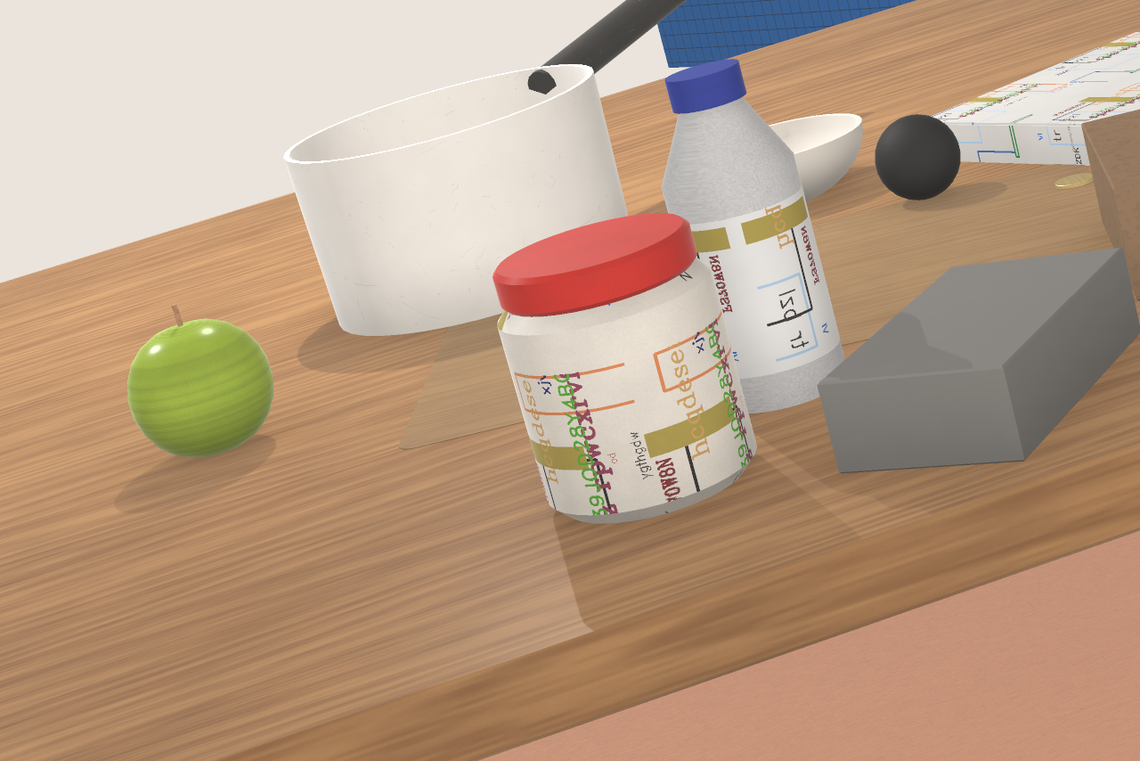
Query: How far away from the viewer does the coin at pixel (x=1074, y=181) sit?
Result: Estimated at 1221 mm.
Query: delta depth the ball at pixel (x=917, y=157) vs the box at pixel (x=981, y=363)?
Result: The ball at pixel (x=917, y=157) is farther by 377 mm.
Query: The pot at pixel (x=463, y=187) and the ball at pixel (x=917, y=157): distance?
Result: Approximately 226 mm.
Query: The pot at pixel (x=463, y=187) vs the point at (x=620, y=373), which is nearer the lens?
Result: That's the point at (x=620, y=373).
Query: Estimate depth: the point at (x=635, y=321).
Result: Looks like 899 mm.
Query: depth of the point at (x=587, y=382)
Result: That's 905 mm.
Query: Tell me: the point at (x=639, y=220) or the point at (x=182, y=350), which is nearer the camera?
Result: The point at (x=639, y=220), by the look of it.
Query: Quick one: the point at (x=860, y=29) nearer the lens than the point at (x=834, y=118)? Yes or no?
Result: No.
